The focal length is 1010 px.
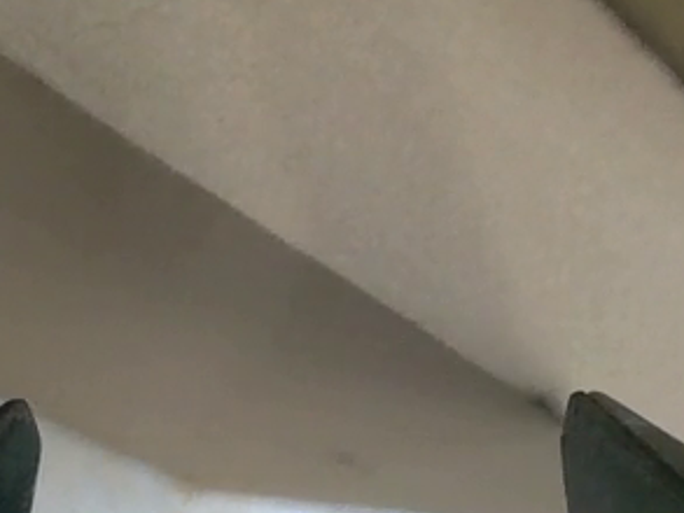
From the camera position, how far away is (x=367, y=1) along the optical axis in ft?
0.44

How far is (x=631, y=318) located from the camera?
0.532 ft

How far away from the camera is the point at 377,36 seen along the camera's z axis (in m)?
0.13

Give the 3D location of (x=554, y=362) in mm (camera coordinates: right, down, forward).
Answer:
(32, 16, 151)

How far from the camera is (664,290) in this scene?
16.7cm

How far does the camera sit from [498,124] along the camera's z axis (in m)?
0.15

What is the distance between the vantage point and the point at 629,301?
0.533ft

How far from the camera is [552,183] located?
0.15m

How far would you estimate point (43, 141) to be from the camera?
4.67 inches

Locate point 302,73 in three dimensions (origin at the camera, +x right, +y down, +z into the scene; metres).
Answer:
(-0.005, -0.023, 0.127)

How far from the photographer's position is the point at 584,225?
0.16 meters

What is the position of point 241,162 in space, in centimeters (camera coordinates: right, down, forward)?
(-1.2, -1.1, 12.1)
